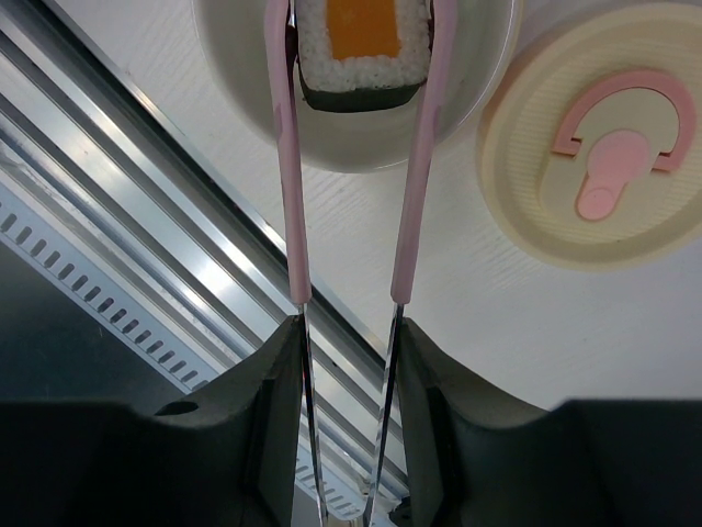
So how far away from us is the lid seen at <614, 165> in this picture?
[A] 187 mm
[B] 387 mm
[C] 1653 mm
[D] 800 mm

A

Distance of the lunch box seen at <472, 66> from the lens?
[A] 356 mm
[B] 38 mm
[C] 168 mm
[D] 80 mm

C

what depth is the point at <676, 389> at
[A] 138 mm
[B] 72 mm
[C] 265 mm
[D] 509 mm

C

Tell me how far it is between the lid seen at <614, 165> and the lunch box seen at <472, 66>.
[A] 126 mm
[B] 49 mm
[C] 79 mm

C

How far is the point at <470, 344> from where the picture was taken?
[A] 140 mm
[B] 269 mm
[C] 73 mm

B

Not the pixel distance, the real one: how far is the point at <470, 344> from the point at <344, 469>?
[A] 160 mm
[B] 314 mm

A

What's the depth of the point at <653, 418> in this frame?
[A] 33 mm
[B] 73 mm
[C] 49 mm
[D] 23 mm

A

